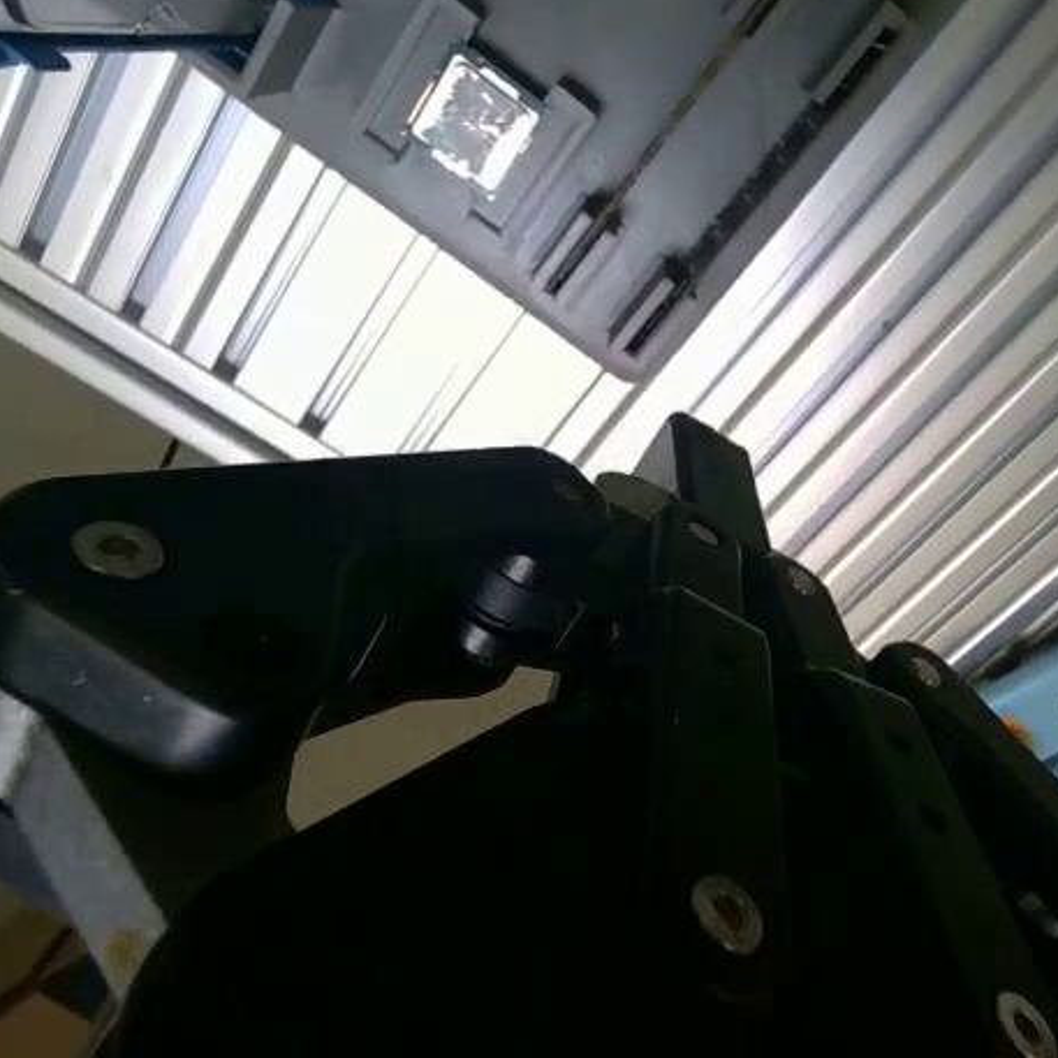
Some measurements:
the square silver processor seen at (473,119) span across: 1.4 inches
